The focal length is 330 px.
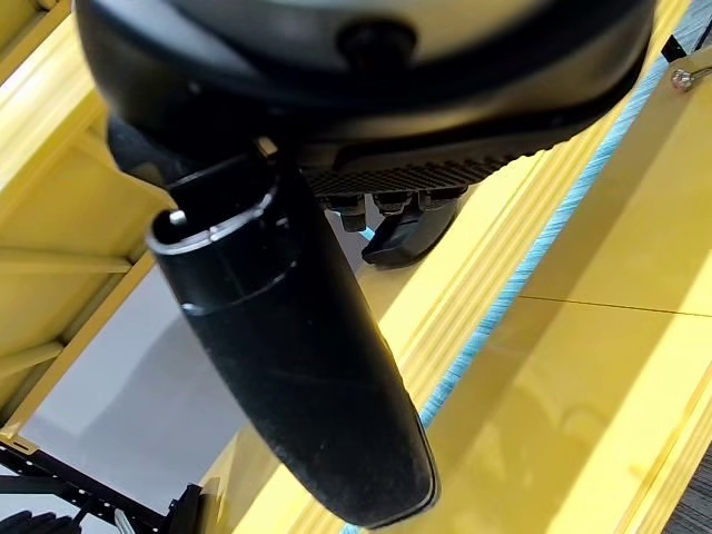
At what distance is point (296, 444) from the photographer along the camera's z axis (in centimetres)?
7.0

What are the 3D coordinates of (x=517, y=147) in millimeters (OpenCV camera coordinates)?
(30, -24, 64)

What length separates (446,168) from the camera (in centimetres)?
6.9

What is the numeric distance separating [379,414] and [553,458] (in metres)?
0.628

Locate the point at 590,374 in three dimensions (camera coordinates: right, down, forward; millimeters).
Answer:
(408, 173, 587)

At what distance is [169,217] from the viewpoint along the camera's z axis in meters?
0.061

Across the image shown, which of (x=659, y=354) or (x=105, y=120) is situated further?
(x=659, y=354)

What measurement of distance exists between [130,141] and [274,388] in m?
0.050

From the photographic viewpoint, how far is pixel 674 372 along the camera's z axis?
1.593 feet

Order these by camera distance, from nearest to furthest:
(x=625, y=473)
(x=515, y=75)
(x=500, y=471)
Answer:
(x=515, y=75)
(x=625, y=473)
(x=500, y=471)

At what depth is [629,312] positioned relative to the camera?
1.979 ft

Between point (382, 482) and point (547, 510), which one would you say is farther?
point (547, 510)

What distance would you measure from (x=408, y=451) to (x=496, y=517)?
639mm

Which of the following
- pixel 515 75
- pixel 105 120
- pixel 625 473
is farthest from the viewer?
pixel 625 473

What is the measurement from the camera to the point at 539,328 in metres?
0.745

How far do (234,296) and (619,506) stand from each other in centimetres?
60.3

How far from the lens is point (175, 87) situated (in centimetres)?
4.7

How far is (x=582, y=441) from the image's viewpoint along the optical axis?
52.9cm

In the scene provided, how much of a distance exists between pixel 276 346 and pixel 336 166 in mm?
37

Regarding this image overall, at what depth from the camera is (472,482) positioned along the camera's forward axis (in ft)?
2.083

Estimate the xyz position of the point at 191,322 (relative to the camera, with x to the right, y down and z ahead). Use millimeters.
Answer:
(-30, 9, 62)

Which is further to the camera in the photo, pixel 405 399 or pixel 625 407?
pixel 625 407

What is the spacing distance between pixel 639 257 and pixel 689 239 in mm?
80
